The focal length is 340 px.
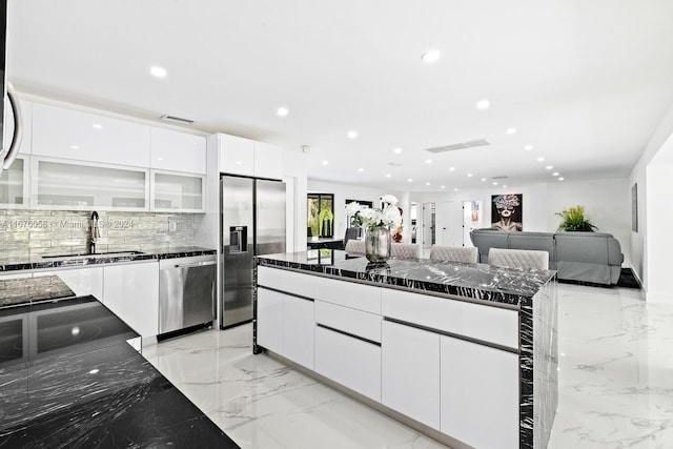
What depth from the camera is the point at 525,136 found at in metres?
4.87

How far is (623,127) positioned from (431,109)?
2.84 m

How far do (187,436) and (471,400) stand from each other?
1.60 meters

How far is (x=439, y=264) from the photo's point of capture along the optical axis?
2.66 metres

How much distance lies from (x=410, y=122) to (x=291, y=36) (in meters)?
2.26

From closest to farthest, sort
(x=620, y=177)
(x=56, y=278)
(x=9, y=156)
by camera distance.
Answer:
(x=9, y=156) → (x=56, y=278) → (x=620, y=177)

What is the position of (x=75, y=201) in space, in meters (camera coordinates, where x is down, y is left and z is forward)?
(-0.23, 2.57, 3.34)

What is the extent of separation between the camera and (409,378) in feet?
6.57

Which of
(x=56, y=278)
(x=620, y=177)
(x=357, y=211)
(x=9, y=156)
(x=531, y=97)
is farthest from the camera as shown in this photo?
(x=620, y=177)

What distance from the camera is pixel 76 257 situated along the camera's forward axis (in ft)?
10.4

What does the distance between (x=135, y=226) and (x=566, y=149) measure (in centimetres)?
665

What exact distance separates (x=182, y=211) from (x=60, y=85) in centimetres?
159

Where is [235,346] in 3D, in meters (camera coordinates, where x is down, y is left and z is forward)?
(1.23, 1.03, 3.44)

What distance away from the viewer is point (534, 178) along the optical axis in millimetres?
9477

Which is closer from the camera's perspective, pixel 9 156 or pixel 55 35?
pixel 9 156

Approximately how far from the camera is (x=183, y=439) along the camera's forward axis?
0.58 m

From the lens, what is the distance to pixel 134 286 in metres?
3.34

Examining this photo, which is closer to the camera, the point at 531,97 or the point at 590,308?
the point at 531,97

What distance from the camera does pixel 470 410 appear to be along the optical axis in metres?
1.75

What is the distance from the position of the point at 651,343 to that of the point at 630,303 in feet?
6.50

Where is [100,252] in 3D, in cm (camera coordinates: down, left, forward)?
(30, 252, 362)

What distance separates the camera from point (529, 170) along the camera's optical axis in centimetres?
805

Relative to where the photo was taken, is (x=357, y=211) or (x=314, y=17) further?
(x=357, y=211)
